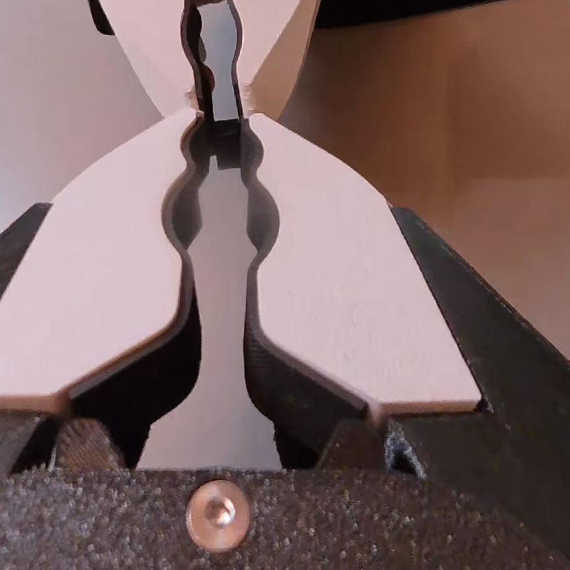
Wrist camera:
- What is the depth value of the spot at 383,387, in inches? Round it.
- Depth: 3 inches.
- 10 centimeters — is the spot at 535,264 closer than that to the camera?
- no
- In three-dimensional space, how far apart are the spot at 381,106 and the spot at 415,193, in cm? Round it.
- It's about 5 centimeters.
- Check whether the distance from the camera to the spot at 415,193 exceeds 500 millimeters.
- no
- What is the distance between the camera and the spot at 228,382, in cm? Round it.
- I'd say 19 centimeters.
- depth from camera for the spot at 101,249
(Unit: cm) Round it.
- It's roughly 8 centimeters from the lens.
